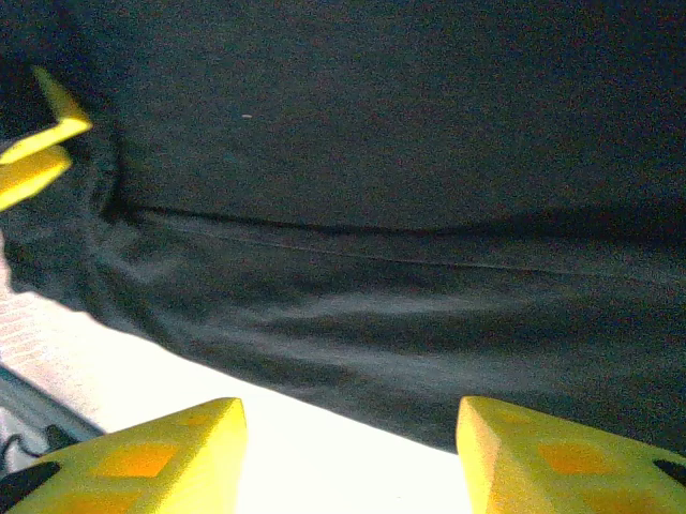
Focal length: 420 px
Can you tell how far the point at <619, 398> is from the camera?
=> 16.2 cm
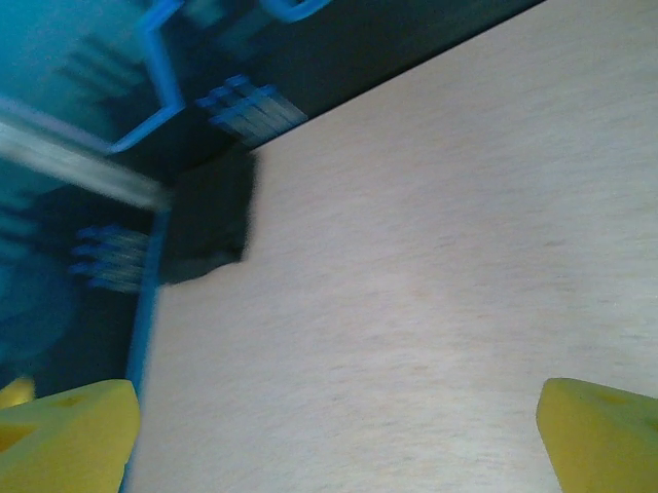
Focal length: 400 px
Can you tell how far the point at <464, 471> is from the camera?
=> 36.1 cm
